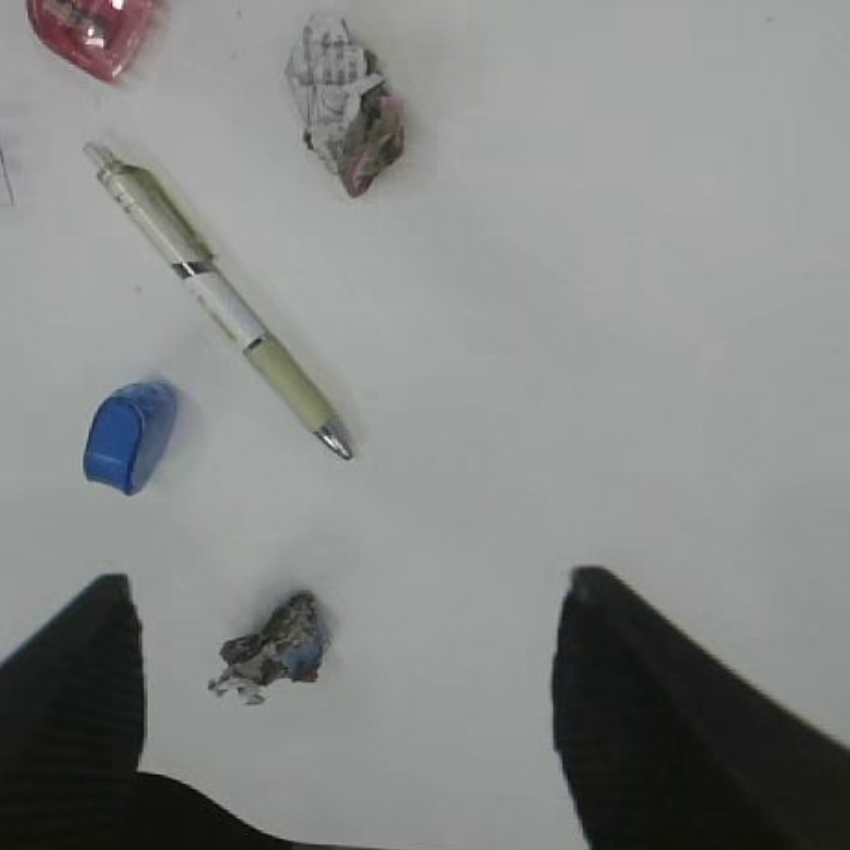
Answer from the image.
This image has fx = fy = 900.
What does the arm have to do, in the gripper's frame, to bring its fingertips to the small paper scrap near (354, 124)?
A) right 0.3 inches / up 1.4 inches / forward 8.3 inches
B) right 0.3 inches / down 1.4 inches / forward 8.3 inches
A
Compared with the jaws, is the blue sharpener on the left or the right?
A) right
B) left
B
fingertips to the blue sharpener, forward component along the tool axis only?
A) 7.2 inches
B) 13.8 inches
A
